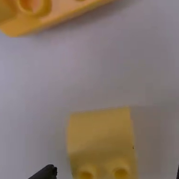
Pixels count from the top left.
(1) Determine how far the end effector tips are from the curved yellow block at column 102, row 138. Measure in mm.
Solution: 27mm
